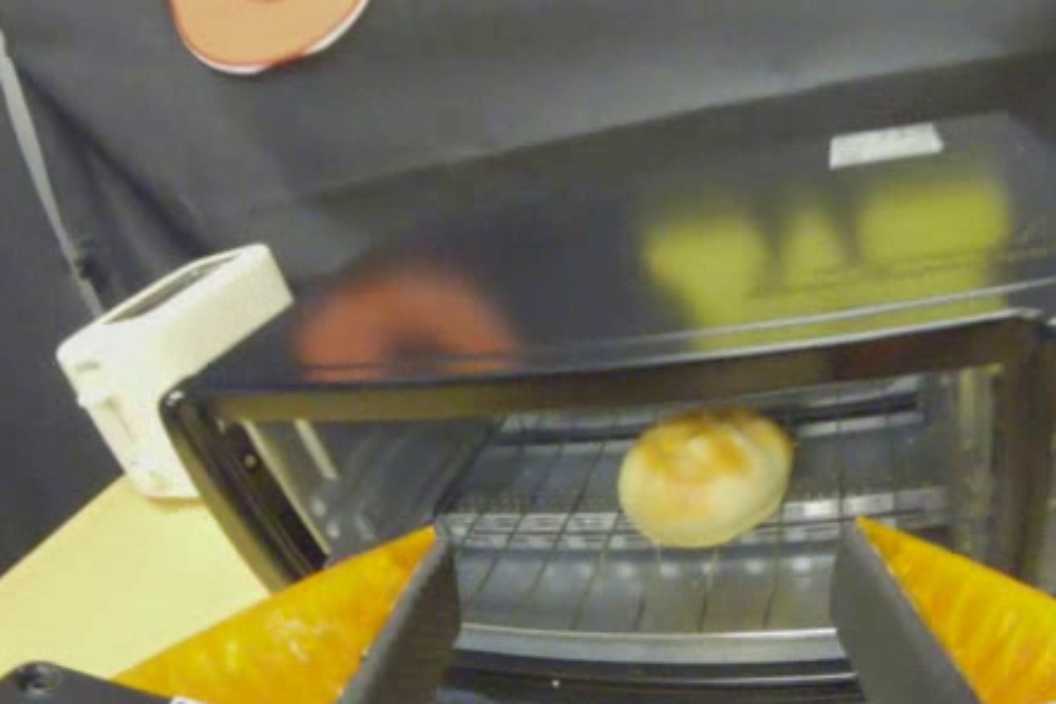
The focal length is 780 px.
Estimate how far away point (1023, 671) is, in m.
0.084
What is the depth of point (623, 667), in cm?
26.3
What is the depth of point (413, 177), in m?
0.755
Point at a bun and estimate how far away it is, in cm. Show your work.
Pixel: (706, 464)
Opposite edges: (618, 477), (787, 477)
Size in the image = 787 - 618 = 169 px
True size ≈ 7.0 cm
Depth = focal length · true size / size in the image = 780 · 7.0 / 169 = 32.3 cm
